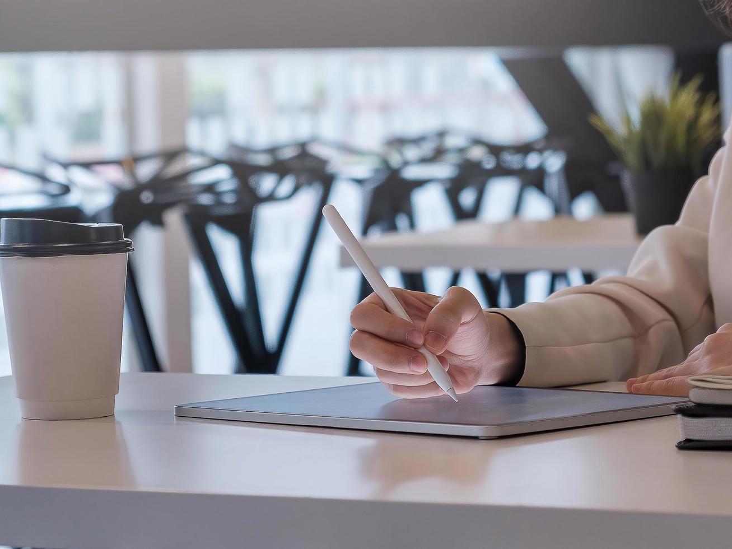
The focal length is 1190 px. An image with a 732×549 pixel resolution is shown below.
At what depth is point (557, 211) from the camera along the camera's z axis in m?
4.16

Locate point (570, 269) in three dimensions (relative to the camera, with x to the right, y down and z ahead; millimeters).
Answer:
(341, -8, 1955)

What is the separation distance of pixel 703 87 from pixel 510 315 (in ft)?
12.7

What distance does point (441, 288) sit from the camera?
5107 millimetres

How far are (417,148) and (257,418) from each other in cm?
417

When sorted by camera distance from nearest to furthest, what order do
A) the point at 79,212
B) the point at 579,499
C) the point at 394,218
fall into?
the point at 579,499 → the point at 79,212 → the point at 394,218

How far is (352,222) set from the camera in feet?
18.6

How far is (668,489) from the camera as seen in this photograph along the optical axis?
540mm

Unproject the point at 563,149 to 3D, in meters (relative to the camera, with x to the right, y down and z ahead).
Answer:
(0.79, -0.50, 4.72)

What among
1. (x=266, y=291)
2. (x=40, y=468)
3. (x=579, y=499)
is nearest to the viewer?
(x=579, y=499)

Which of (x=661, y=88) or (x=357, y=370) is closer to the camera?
(x=357, y=370)

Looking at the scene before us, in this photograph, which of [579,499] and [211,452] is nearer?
[579,499]

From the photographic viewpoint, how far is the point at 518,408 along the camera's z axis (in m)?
0.78

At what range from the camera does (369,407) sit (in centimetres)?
79

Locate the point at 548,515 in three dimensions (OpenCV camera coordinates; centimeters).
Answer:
(8, 10, 50)

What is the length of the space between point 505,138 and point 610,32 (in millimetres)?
2594

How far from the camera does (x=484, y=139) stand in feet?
15.9

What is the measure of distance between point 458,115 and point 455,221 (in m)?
1.82

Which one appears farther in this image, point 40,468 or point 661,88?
point 661,88

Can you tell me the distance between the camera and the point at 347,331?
519 centimetres

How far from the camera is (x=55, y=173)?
419cm

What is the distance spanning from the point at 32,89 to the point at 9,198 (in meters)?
1.63

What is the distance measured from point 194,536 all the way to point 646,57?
18.1ft
